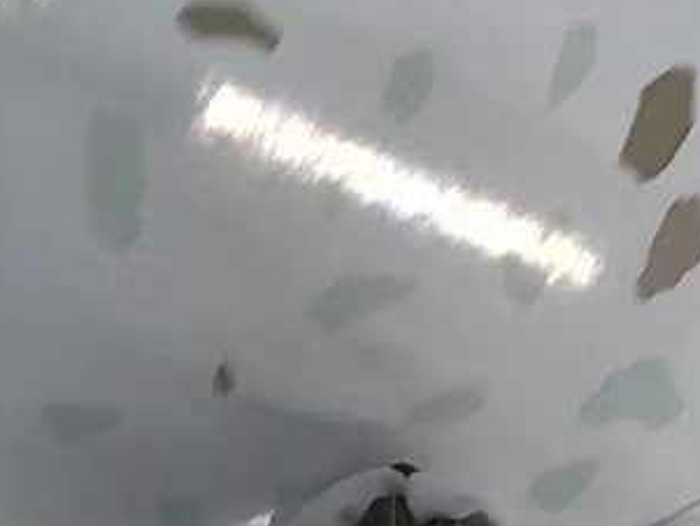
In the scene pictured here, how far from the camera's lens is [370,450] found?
0.157m

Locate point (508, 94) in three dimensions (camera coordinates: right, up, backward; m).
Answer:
(0.026, 0.027, -0.151)

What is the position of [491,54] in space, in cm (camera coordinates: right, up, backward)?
(2.3, 3.3, -14.9)

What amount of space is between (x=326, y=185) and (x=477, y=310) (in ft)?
0.113

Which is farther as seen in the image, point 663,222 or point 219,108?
point 663,222

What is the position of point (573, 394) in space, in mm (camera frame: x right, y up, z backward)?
(42, -24, -165)

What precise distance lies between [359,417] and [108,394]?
0.041m

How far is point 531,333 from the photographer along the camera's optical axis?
0.160 meters

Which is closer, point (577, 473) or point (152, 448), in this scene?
point (152, 448)

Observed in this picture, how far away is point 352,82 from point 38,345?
6.2 centimetres

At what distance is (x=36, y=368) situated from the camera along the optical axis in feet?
0.465

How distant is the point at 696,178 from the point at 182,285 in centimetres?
9.3

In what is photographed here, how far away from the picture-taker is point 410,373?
0.156 m

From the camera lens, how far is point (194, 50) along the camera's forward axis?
0.139 meters

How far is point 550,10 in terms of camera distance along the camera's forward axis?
5.90 inches

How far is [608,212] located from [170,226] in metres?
0.075

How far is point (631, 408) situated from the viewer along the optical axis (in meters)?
0.169

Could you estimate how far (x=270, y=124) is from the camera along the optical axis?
0.143 metres

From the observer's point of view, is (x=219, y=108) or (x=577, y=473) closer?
(x=219, y=108)

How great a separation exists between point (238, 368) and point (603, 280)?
67 mm

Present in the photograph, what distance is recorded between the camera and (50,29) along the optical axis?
134 millimetres
